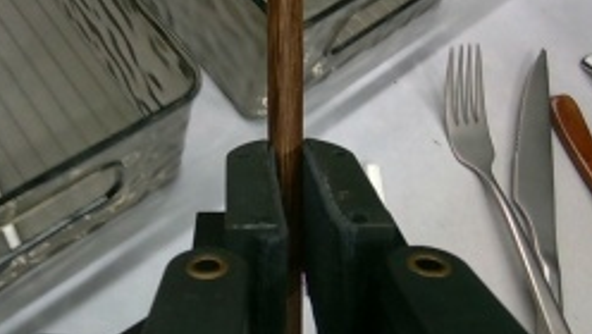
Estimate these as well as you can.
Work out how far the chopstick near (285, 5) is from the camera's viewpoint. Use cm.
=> 9.4 cm
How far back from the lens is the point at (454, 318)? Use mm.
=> 61 mm
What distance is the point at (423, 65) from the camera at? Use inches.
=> 11.4 in
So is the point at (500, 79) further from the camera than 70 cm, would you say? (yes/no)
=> no
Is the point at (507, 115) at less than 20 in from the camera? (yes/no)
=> yes
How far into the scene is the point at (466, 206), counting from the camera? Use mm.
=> 262 mm
